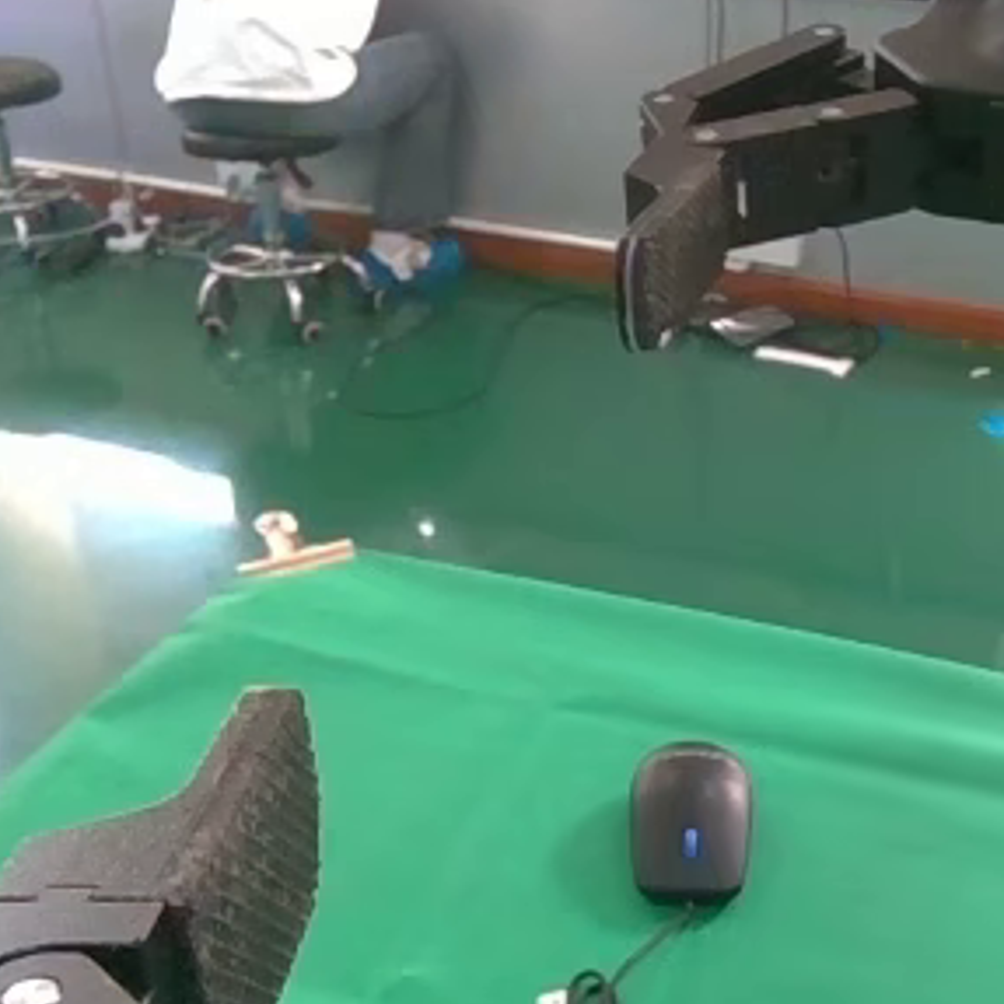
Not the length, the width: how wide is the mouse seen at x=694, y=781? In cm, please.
About 5.8 cm across.
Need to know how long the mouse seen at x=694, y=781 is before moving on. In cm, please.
Around 8.3 cm, longest side.
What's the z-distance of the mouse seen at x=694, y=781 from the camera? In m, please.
0.746 m.
